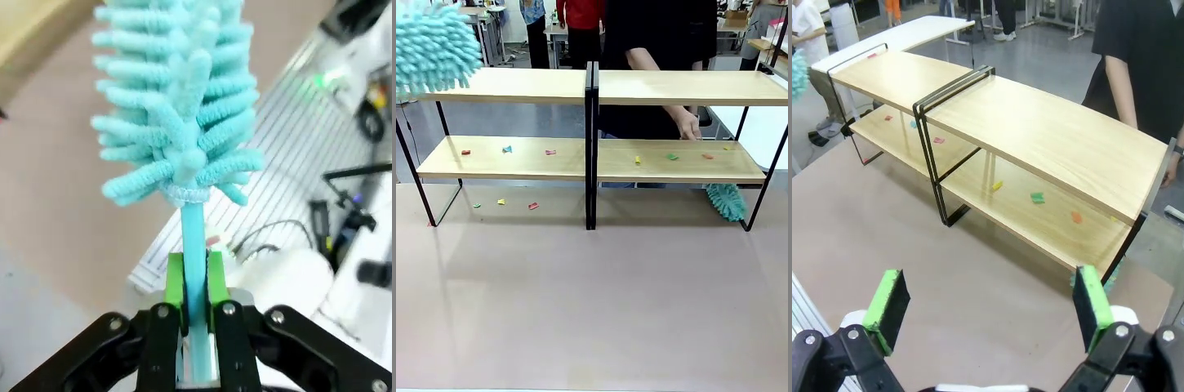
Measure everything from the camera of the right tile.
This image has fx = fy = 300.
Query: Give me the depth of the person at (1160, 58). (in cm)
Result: 73.0 cm
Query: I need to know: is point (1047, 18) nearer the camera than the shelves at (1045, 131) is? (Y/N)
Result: N
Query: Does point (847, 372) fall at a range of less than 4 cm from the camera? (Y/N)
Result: N
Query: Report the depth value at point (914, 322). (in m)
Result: 0.594 m
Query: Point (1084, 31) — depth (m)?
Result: 4.267 m
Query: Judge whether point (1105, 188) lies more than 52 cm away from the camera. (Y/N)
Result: N
